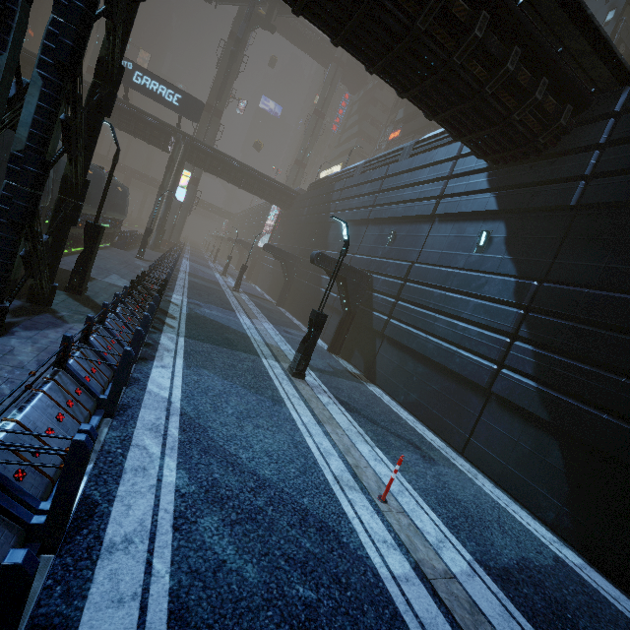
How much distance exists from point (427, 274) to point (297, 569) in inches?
476

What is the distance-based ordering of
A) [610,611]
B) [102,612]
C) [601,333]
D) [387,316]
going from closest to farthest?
[102,612] < [610,611] < [601,333] < [387,316]

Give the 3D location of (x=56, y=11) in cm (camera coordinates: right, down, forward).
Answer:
(-452, -531, 551)

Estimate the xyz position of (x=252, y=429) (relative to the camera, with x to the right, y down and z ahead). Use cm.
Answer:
(-135, 247, 678)

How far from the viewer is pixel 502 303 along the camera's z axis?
34.4 ft

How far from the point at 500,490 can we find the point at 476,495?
55.4 inches

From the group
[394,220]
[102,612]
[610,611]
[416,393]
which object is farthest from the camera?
[394,220]

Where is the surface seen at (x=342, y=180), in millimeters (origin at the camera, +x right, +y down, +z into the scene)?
(2338, -11604, 27203)

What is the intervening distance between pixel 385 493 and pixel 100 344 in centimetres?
642

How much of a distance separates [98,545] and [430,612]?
4.16 m

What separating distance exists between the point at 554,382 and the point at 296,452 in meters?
6.99

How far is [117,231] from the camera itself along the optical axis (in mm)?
27062

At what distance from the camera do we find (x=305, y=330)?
72.7 ft

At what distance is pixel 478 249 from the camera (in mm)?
11992

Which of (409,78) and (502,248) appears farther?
(502,248)

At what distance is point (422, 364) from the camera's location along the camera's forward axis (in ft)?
41.6

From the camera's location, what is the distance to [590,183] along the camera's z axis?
9.02 m

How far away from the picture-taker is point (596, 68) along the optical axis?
9.08 meters

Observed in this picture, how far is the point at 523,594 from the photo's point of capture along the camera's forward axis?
5.14 metres

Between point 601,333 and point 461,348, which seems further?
point 461,348

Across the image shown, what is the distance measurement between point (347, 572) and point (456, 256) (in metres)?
11.7

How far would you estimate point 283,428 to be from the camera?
24.1 ft

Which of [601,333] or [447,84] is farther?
[447,84]
